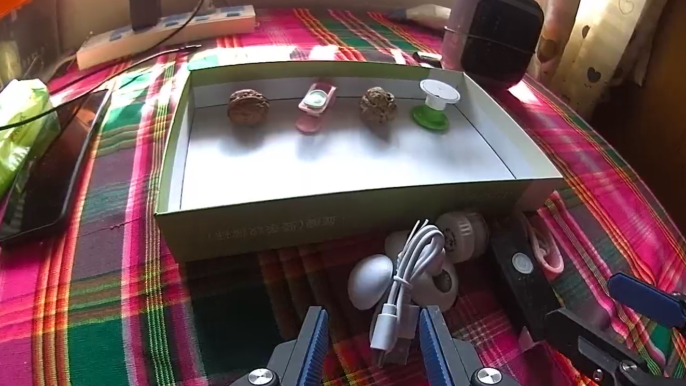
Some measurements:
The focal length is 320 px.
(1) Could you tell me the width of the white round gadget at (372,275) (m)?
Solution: 0.017 m
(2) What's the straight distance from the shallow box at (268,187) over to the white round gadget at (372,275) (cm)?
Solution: 8.6 cm
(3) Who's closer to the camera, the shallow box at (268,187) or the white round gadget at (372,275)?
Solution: the white round gadget
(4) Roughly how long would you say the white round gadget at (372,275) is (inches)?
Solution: 1.0 in
